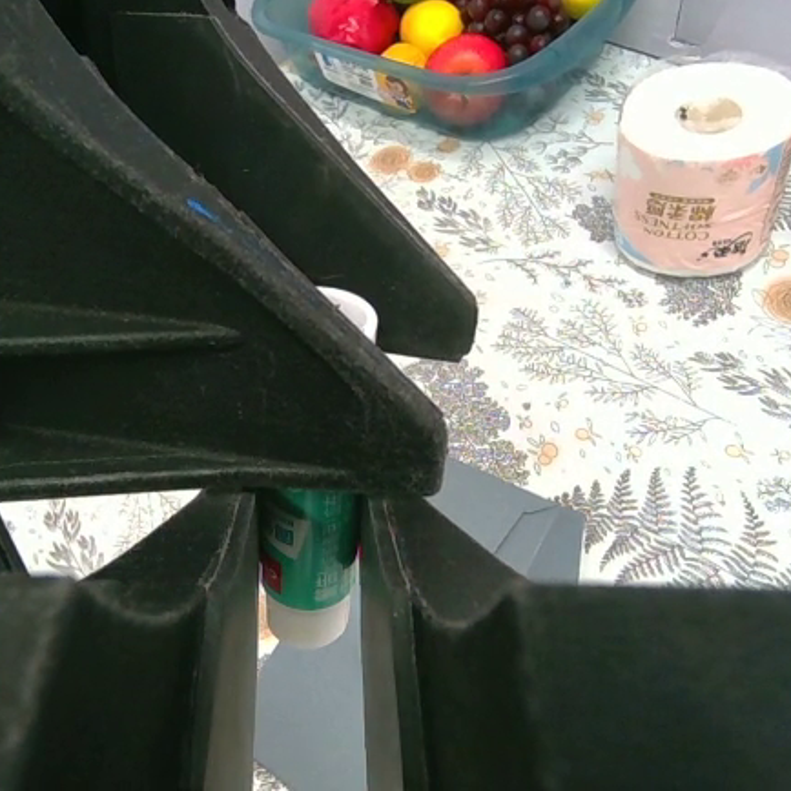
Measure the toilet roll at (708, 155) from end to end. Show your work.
Actual size ≈ 14.4 cm
Edge pixels: (696, 275), (718, 61)
Size in pixels = √((718 − 696)² + (275 − 61)²) = 215 px
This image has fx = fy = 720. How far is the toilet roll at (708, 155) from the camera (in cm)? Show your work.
Depth = focal length × actual size / size in pixels = 720 × 14.4 / 215 = 48.2 cm
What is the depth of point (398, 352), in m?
0.14
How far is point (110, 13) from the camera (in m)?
0.13
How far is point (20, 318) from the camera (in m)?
0.10
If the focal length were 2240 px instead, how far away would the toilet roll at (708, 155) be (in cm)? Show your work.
Depth = focal length × actual size / size in pixels = 2240 × 14.4 / 215 = 150.0 cm
